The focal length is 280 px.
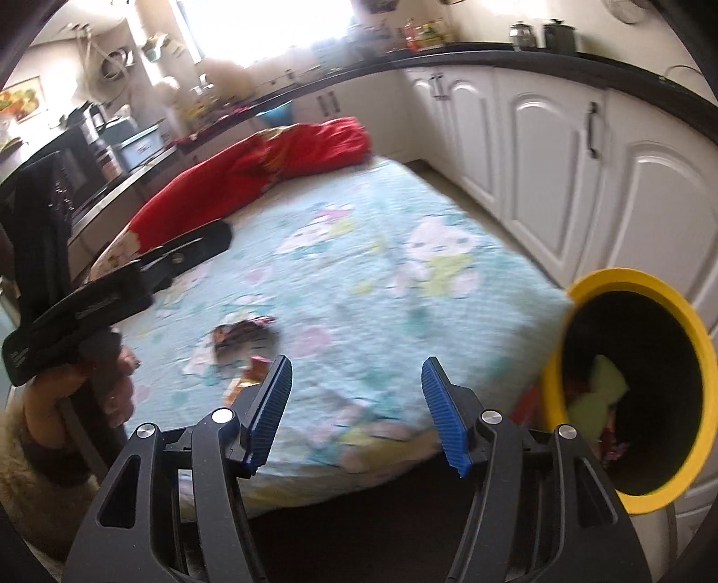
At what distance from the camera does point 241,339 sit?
0.823ft

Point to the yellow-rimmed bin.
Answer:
(627,278)

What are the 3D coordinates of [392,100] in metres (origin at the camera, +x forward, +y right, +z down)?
(1.240, 0.198, -1.075)

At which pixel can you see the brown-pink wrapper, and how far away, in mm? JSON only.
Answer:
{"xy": [243, 337], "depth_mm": 251}

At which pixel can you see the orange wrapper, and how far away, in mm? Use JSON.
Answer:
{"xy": [250, 372], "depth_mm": 217}

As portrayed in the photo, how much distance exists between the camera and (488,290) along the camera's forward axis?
207 mm

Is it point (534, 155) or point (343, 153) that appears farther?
point (534, 155)

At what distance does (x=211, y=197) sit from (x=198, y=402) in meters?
0.417

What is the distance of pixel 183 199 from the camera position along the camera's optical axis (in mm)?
442

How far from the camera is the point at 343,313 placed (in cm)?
23.9

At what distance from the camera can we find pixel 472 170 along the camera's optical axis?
3.276 ft

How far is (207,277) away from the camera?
0.355 meters

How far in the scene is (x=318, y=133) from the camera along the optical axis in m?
0.473

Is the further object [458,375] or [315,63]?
[315,63]

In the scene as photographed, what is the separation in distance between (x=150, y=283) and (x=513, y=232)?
1.052m

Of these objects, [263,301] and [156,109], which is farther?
[156,109]

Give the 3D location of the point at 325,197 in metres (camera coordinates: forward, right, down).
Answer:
(0.401, -0.048, -0.148)

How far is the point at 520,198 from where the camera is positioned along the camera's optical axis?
74.0cm

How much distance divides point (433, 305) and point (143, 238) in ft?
1.760

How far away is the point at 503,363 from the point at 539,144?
0.690 meters
